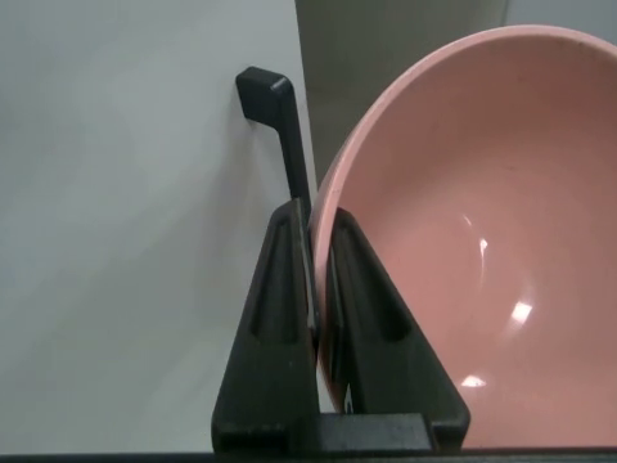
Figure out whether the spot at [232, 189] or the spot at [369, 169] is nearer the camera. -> Going with the spot at [369, 169].
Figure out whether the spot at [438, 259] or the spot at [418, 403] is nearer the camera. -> Going with the spot at [418, 403].
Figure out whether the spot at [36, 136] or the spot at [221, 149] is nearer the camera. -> Going with the spot at [36, 136].
